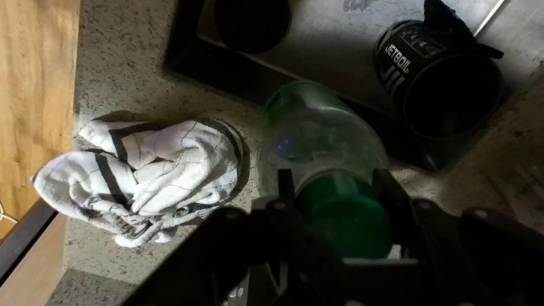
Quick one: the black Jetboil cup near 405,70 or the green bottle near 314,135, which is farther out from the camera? The black Jetboil cup
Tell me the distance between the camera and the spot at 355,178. Approximately 150 mm
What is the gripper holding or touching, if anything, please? A clear and green container
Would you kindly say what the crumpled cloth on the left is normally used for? It is normally used for drying dishes or wiping surfaces.
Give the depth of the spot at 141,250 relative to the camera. Approximately 542 mm
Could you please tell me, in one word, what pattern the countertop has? Speckled
